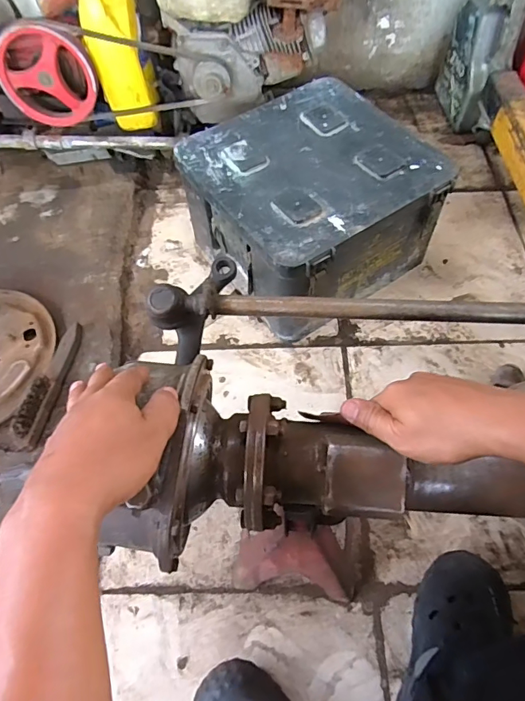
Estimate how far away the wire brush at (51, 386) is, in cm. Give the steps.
Opposite edges: (76, 323), (18, 448)
Physical span across the view ≈ 24.5 cm
Span in the image = sqrt((76 - 18)^2 + (448 - 323)^2) = 138 px
Focal length ≈ 450 px
Distance from the camera = focal length * physical span / span in the image = 450 * 24.5 / 138 = 79.9 cm
